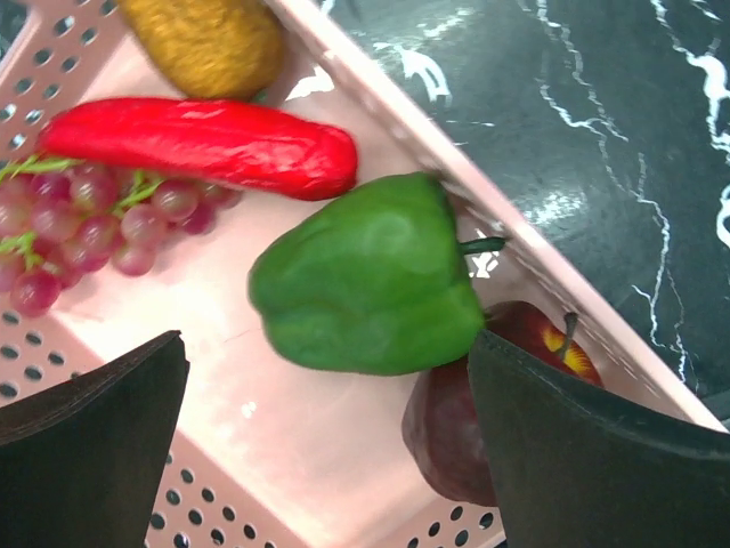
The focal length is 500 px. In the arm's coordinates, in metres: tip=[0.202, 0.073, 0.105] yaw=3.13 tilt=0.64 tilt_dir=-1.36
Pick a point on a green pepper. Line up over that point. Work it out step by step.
Green pepper: pixel (361, 291)
Spot straight below the gripper: (340, 311)
Error right in the picture: about 0.008 m
Error up in the picture: about 0.009 m
Picture right, in the arm's axes = (cos(yaw), sin(yaw)) = (cos(3.13), sin(3.13)) = (-1.000, 0.012)
Picture up, in the arm's axes = (-sin(yaw), cos(yaw)) = (-0.012, -1.000)
Move = error right * picture right + error up * picture up = 0.008 * (-1.000, 0.012) + 0.009 * (-0.012, -1.000) = (-0.008, -0.009) m
Goal = tip + move = (0.202, 0.073) + (-0.008, -0.009) = (0.194, 0.064) m
Length of the move = sqrt((-0.008)^2 + (-0.009)^2) = 0.012 m
Lined up to begin with (within 0.02 m)? 0.012 < 0.02, so yes
